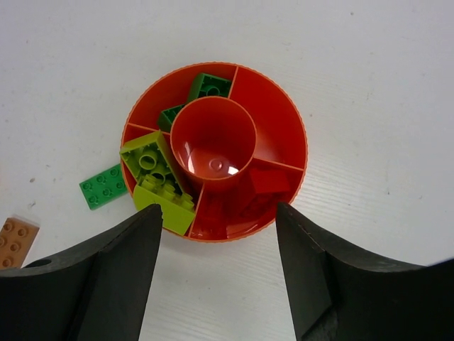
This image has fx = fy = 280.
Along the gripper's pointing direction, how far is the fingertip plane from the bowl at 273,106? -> ~5.0 inches
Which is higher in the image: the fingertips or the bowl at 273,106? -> the bowl at 273,106
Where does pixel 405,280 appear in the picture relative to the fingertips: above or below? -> below
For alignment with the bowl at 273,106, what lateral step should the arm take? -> 1.8 inches right
